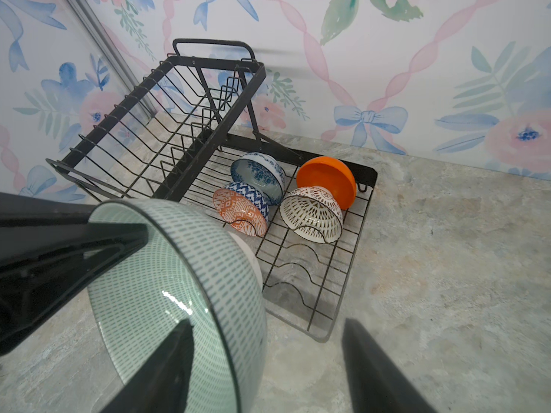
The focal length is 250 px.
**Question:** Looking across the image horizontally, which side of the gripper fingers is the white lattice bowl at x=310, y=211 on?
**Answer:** right

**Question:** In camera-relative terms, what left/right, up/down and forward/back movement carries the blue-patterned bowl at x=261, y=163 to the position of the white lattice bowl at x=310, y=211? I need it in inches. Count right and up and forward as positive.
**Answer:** (3.7, -3.2, 1.3)

